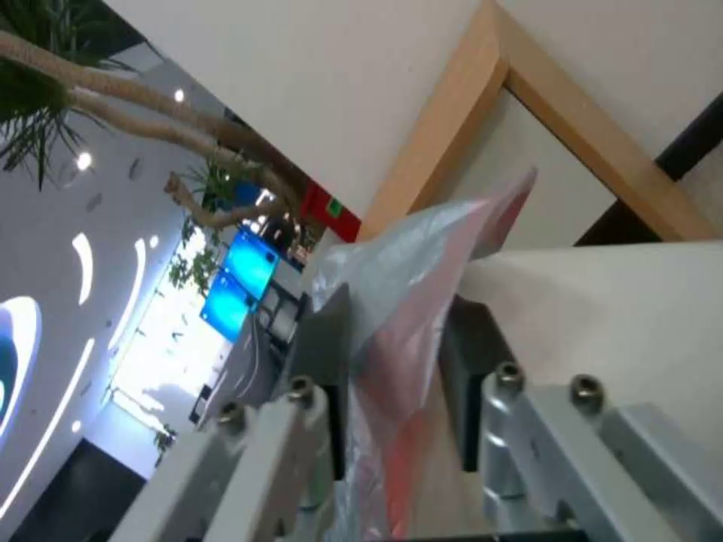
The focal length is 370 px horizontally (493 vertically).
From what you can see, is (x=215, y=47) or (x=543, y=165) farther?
(x=215, y=47)

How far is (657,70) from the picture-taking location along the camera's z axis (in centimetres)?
61.3

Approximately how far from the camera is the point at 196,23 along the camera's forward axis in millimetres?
732

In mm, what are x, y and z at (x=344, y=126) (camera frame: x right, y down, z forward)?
(-36, -231, 765)

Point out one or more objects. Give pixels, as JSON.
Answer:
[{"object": "trash can", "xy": [602, 301]}]

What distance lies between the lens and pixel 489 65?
35.3 centimetres

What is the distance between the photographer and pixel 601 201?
0.38m

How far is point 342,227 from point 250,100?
0.38m

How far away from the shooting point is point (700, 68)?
60.2 cm

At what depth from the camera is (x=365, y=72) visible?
2.323 feet

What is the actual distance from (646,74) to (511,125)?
45.3 centimetres

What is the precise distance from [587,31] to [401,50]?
31.4 cm

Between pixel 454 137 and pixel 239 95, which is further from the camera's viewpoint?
pixel 239 95

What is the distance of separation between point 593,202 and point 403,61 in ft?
1.38

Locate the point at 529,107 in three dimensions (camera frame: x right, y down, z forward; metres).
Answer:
(0.159, -0.120, 0.347)

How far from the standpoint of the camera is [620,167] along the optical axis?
38.5 cm

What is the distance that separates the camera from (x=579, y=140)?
0.35 meters

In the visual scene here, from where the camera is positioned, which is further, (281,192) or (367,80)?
(281,192)
